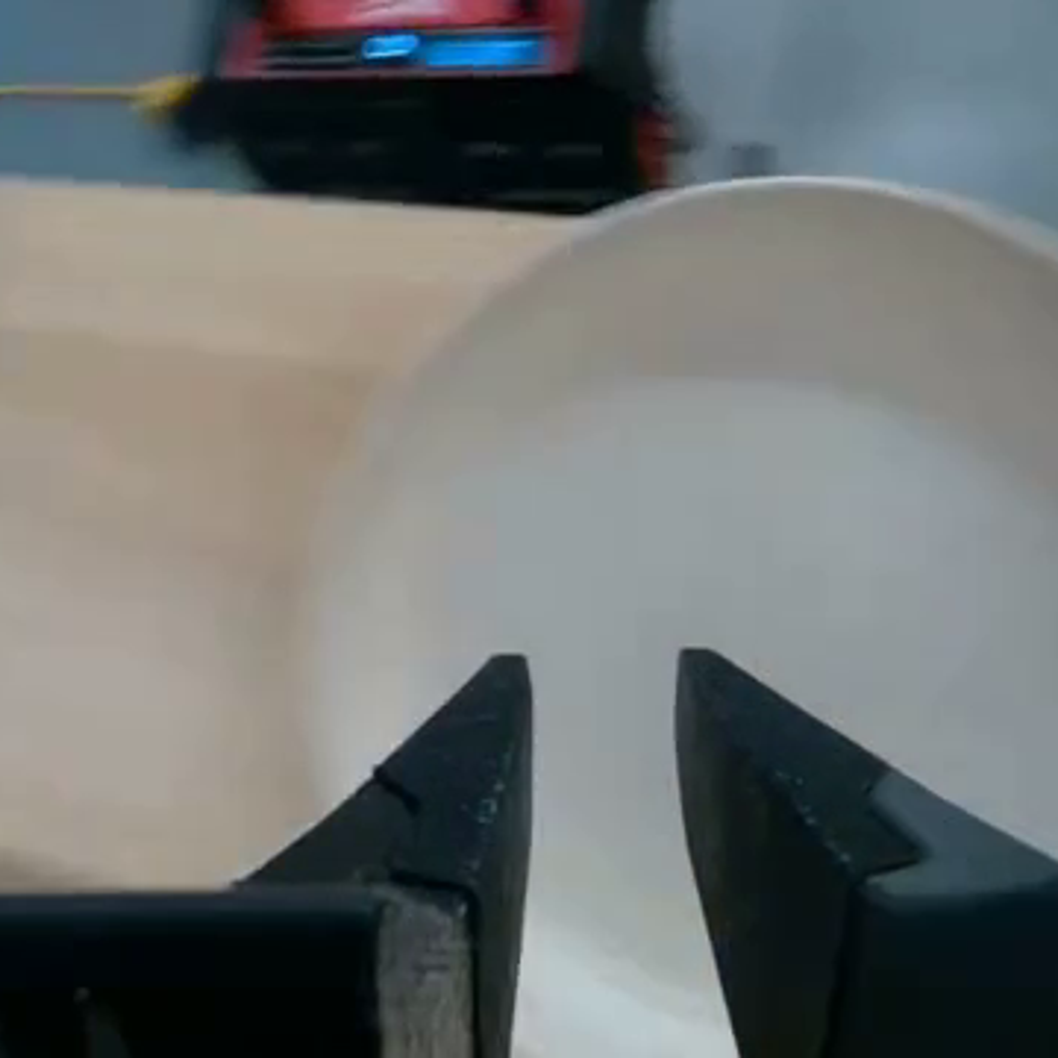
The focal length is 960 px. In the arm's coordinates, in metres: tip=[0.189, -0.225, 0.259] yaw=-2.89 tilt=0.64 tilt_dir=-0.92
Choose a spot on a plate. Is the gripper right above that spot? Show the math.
Plate: pixel (806, 439)
Going straight down, the gripper lands at: (705, 721)
Error right in the picture ≈ 0.026 m
Error up in the picture ≈ 0.067 m
Picture right, in the arm's axes = (cos(yaw), sin(yaw)) = (cos(-2.89), sin(-2.89)) = (-0.969, -0.249)
Picture up, in the arm's axes = (-sin(yaw), cos(yaw)) = (0.249, -0.969)
Move = error right × picture right + error up × picture up = 0.026 × (-0.969, -0.249) + 0.067 × (0.249, -0.969) = (-0.009, -0.071) m
New position = tip + move = (0.189, -0.225) + (-0.009, -0.071) = (0.180, -0.296) m
Distance to move = √((-0.009)² + (-0.071)²) = 0.072 m
Lined up (within 0.02 m)? 0.072 ≥ 0.02, so no
